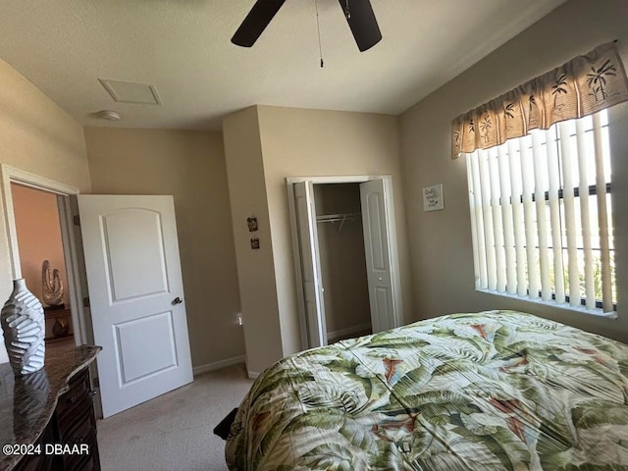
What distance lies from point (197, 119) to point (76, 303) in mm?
2045

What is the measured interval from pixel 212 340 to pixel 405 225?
2540mm

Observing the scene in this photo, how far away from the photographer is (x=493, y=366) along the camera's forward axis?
140 cm

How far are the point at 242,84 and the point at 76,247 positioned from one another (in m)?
2.07

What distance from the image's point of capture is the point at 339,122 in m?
3.14

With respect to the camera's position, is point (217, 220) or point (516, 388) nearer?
point (516, 388)

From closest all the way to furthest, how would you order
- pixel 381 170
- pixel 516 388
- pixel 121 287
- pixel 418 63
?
pixel 516 388
pixel 418 63
pixel 121 287
pixel 381 170

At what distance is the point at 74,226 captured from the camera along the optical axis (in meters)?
2.68

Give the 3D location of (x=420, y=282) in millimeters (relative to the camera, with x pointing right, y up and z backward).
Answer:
(1164, -510, -3271)

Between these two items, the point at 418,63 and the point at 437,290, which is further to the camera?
the point at 437,290

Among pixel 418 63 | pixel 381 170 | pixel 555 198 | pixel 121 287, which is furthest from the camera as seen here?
pixel 381 170

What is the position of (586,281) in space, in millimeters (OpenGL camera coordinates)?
(1677, -281, -1843)

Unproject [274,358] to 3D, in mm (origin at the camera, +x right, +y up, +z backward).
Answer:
(-390, -1209, -2936)

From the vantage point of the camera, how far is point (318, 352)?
1646 millimetres

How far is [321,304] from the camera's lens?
276cm

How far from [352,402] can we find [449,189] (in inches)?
87.7

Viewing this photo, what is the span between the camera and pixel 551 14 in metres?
1.87

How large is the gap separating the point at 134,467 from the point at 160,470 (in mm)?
199

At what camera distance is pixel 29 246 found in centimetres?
415

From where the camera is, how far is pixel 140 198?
2.90m

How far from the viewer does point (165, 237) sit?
302 cm

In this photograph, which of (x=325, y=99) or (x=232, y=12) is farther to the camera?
(x=325, y=99)

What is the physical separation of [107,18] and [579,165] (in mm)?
2797
